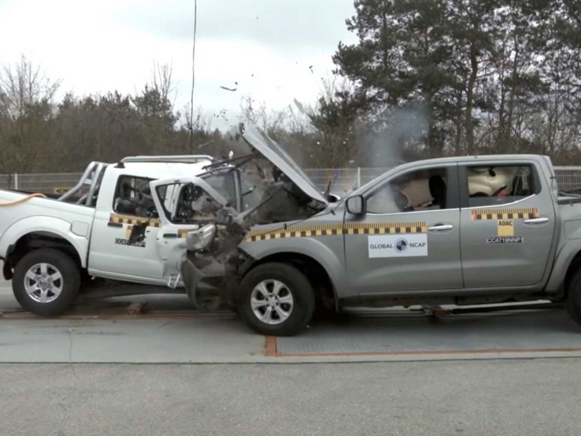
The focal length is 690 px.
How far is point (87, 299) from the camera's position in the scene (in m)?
8.81

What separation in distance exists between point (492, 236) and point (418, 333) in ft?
4.53

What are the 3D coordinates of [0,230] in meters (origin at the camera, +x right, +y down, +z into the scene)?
(-3.53, 0.15, 8.62)

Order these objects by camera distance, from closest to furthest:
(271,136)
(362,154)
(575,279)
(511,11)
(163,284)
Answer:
(575,279) < (163,284) < (271,136) < (362,154) < (511,11)

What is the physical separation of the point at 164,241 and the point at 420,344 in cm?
317

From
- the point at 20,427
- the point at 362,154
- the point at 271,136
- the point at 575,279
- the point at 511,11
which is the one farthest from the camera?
the point at 511,11

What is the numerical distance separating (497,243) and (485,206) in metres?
0.41

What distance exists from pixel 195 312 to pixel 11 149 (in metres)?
21.9

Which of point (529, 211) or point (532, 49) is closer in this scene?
point (529, 211)

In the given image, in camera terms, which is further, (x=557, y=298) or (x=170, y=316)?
(x=170, y=316)

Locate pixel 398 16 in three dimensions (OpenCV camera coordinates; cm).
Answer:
(403, -754, 2557)

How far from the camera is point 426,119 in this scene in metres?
25.1

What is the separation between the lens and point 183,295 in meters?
10.3

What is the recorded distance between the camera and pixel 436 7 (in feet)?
83.8

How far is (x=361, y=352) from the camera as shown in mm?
6769

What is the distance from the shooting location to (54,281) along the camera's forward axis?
852 cm

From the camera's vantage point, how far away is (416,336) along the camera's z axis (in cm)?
739

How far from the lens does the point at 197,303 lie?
747cm

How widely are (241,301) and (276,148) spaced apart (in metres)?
1.89

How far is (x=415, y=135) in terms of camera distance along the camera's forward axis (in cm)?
2278

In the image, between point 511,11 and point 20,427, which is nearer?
point 20,427

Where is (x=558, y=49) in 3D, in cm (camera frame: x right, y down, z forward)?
(1342, -842, 3389)

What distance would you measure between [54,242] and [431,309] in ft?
15.5
